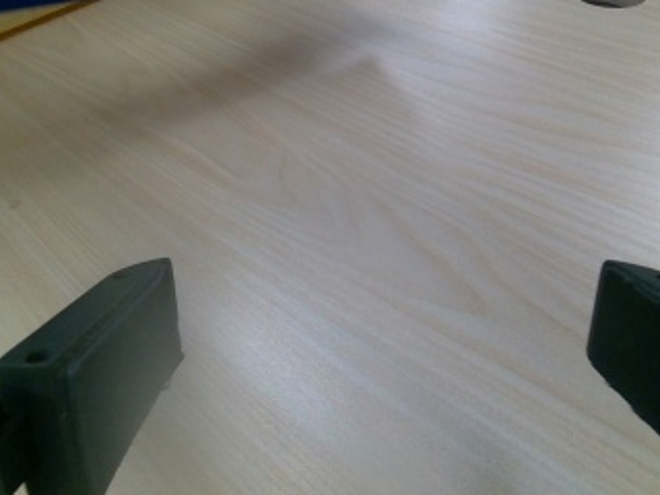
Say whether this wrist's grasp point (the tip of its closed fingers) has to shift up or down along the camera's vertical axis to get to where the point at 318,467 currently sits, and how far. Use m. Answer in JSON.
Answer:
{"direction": "down", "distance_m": 0.061}

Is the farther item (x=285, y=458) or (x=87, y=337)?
(x=285, y=458)

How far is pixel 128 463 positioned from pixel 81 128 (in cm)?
18.8

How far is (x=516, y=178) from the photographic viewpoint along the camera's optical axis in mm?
204

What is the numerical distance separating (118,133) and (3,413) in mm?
218

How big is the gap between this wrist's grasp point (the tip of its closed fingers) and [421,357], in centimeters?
5.8

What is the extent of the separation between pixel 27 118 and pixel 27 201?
72 millimetres

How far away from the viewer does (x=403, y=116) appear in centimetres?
23.7

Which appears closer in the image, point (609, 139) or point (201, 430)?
point (201, 430)

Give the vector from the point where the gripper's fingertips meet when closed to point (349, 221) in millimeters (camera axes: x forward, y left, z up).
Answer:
(84, 3, 18)

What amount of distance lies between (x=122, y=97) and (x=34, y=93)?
0.059m

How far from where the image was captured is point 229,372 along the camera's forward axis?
6.26 inches

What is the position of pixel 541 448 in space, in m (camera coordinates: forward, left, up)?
(0.135, -0.065, -0.062)

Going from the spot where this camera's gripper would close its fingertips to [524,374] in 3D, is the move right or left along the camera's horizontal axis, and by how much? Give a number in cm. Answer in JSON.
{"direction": "right", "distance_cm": 5.4}

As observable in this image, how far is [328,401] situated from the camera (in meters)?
0.150

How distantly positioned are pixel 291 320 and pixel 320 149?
0.315 feet

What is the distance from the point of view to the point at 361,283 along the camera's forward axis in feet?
0.578

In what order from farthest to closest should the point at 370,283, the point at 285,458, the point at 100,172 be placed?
the point at 100,172 → the point at 370,283 → the point at 285,458

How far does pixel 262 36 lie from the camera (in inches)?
11.73

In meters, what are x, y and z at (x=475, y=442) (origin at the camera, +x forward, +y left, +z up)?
(0.138, -0.045, -0.061)

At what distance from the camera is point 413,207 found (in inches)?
7.80

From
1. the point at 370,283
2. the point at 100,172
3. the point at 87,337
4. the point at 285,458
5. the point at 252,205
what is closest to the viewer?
the point at 87,337

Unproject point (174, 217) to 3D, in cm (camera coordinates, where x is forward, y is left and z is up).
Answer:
(20.5, 7.0, 1.4)

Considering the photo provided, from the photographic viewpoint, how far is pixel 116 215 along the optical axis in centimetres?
20.9

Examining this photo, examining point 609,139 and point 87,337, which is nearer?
point 87,337

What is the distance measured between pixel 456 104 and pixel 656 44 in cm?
13.5

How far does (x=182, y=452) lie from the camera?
0.144m
